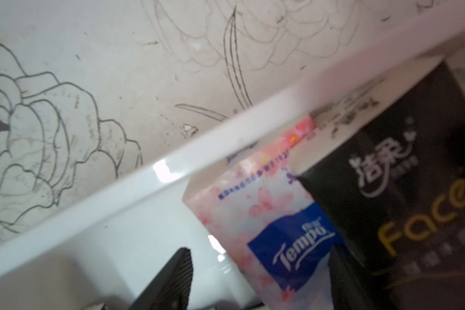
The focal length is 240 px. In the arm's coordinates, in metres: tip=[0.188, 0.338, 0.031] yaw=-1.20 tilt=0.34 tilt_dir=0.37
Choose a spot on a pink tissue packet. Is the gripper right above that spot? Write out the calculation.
Pink tissue packet: pixel (228, 192)
Where the gripper would land: (263, 229)
Error right in the image ≈ -0.011 m
Error up in the image ≈ 0.031 m
Image right, in the arm's axes = (cos(yaw), sin(yaw)) = (cos(-1.20), sin(-1.20)) = (0.362, -0.932)
Image up, in the arm's axes = (-sin(yaw), cos(yaw)) = (0.932, 0.362)
Move = error right * image right + error up * image up = -0.011 * (0.362, -0.932) + 0.031 * (0.932, 0.362) = (0.025, 0.021) m
Target = tip + move = (0.188, 0.338) + (0.025, 0.021) = (0.213, 0.359) m
Length of the move = sqrt(0.025^2 + 0.021^2) = 0.033 m
Lined up (within 0.02 m)? 0.033 >= 0.02, so no
